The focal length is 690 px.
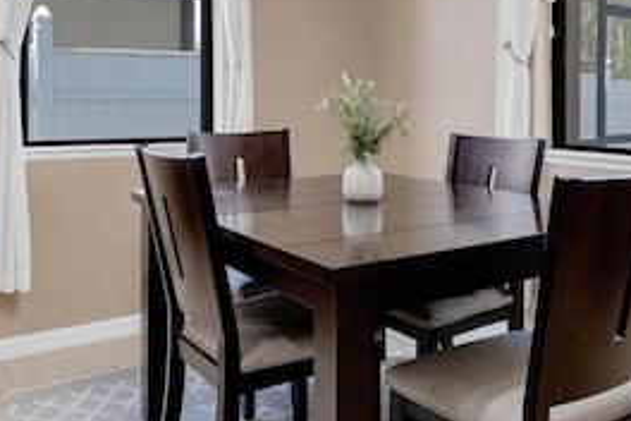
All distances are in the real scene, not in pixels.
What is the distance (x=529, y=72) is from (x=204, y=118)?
171 cm

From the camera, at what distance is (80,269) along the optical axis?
338 centimetres

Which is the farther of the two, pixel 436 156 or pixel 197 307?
pixel 436 156

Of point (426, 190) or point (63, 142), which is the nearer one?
point (426, 190)

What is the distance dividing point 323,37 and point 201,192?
2450 millimetres

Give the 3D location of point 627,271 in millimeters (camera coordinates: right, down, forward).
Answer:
(614, 116, 1326)

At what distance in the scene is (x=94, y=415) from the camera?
2.67 meters

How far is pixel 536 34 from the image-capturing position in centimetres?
286

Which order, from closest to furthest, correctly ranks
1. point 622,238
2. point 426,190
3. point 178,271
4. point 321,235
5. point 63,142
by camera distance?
point 622,238
point 321,235
point 178,271
point 426,190
point 63,142

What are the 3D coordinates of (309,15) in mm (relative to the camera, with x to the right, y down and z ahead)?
(-24, -1105, 3810)

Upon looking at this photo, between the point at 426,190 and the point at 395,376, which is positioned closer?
the point at 395,376

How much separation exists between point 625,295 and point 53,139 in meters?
2.73

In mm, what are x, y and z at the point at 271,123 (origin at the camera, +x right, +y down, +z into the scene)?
(-224, -492, 3793)

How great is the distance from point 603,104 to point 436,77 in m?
0.97

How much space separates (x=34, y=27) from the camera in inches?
127

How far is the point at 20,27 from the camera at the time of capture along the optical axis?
3016mm

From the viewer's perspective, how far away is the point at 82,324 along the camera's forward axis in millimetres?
3414

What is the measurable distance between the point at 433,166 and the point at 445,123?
0.79 ft

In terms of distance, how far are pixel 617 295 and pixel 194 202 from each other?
3.09 ft

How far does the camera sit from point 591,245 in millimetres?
1249

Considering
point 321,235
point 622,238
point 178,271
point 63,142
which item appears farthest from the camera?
point 63,142

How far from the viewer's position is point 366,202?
2.12 meters

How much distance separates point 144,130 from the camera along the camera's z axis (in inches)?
140
